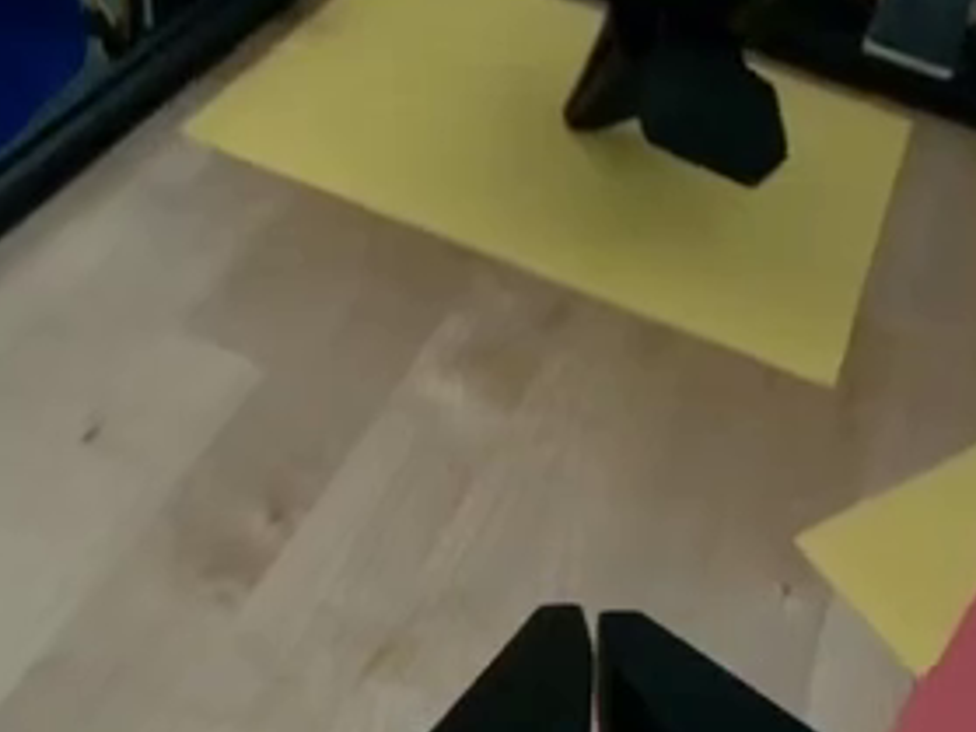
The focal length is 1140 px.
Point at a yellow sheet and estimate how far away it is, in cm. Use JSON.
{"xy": [393, 106], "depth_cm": 54.5}
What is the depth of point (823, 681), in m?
0.37
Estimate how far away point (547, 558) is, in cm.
38.7
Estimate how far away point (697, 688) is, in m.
0.09
